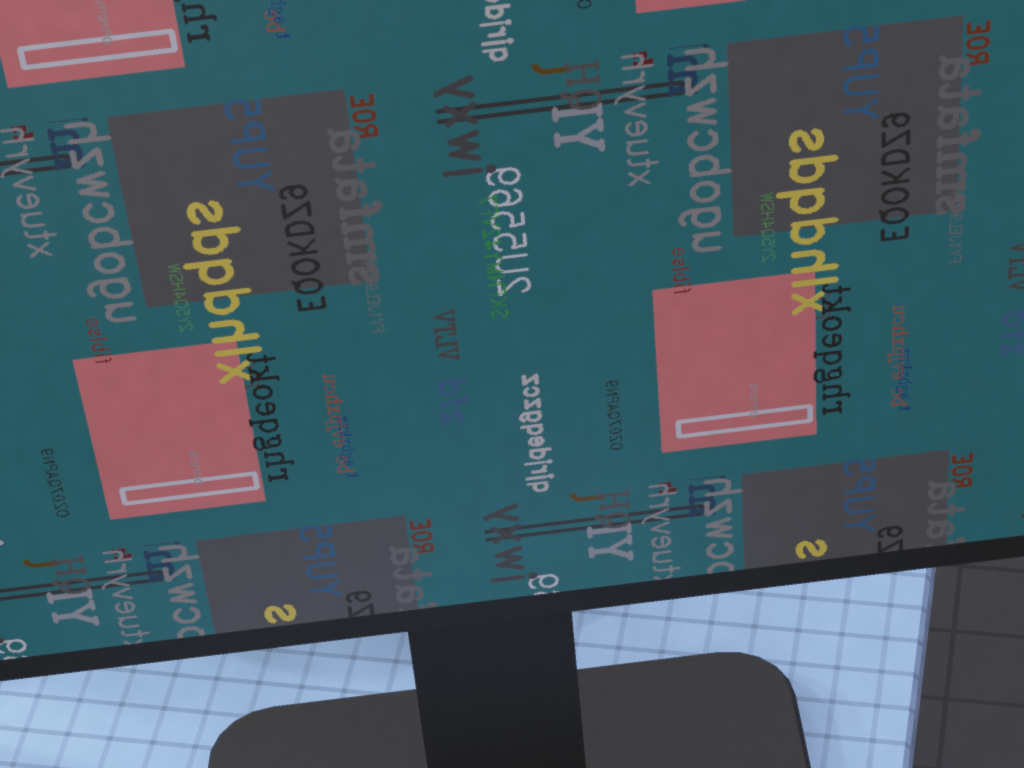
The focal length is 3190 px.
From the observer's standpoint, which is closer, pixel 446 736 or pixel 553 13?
pixel 553 13

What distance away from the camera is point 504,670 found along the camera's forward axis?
1.077m

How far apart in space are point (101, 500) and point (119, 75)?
16.7 cm

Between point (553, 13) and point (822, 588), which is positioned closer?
point (553, 13)

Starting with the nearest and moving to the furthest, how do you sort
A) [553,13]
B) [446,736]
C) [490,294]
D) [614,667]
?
[553,13]
[490,294]
[446,736]
[614,667]

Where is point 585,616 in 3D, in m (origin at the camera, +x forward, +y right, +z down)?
(1.231, 0.028, 0.090)

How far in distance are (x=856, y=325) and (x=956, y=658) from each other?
1127 millimetres

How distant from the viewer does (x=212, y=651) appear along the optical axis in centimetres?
104.1

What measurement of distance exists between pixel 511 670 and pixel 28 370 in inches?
8.62

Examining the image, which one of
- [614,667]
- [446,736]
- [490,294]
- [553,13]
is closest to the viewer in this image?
[553,13]

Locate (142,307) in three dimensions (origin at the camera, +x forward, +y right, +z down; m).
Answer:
(0.933, -0.108, -0.022)

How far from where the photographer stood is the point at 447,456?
98.8cm

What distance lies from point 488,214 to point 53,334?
0.134 metres

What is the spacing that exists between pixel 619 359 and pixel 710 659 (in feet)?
0.853

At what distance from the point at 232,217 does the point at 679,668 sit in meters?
0.353

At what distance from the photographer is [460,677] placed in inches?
42.40

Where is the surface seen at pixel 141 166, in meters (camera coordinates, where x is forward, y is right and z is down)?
(0.896, -0.104, -0.061)

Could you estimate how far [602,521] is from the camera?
1016 mm

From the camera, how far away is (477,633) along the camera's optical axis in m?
1.062

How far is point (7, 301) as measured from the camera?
0.926 m

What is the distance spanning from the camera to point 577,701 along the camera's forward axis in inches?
42.97

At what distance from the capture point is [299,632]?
103.9 cm

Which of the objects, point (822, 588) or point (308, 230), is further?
point (822, 588)
